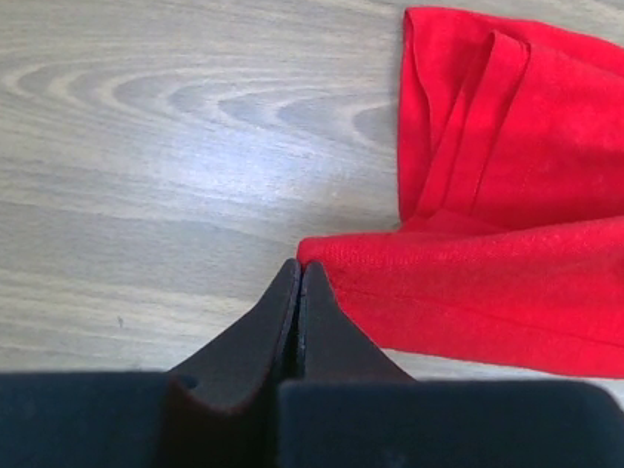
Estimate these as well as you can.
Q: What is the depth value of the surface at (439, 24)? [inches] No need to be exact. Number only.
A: 10
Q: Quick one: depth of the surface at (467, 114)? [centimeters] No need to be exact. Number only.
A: 26
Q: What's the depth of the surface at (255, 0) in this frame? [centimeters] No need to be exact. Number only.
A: 27
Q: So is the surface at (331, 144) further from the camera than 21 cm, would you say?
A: Yes.
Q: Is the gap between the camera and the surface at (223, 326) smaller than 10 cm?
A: No.
